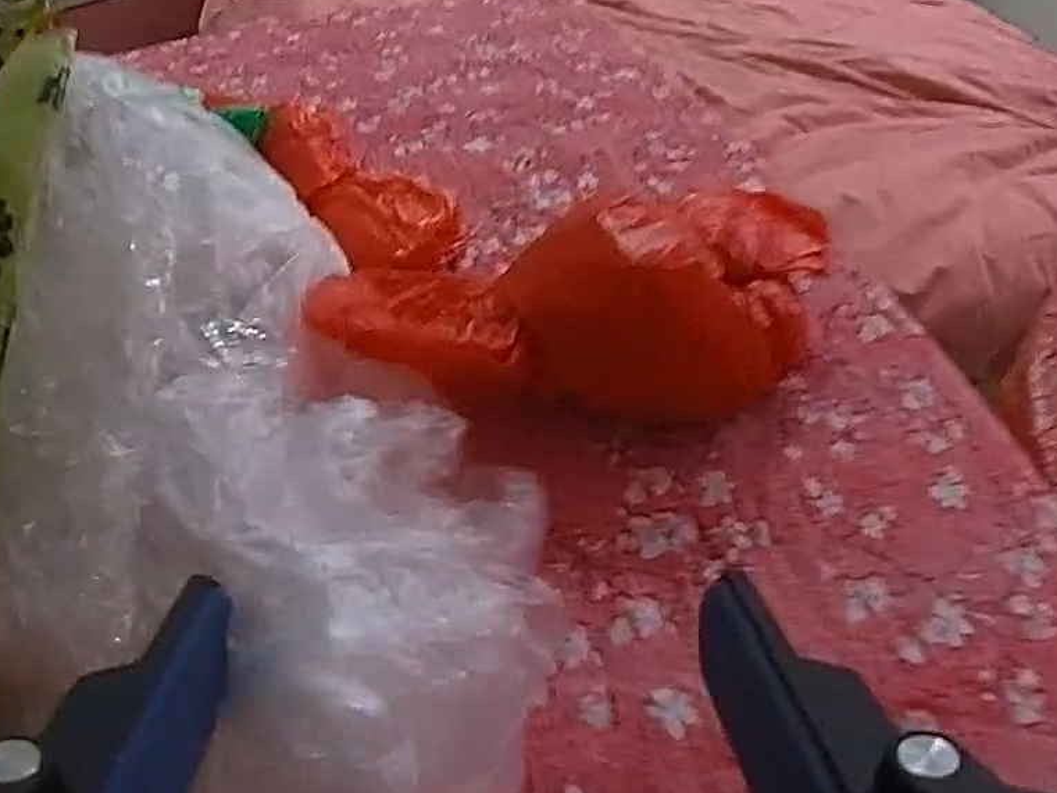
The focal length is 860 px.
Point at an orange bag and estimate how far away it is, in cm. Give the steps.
Location: (650, 317)
Edges: (561, 219), (578, 407)
Apparent size = √((578 − 561)² + (407 − 219)²) = 189 px
Real size ≈ 4.4 cm
Distance from the camera = focal length × real size / apparent size = 860 × 4.4 / 189 = 20.0 cm
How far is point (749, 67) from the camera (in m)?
1.039
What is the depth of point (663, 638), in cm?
16.3
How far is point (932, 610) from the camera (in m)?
0.161
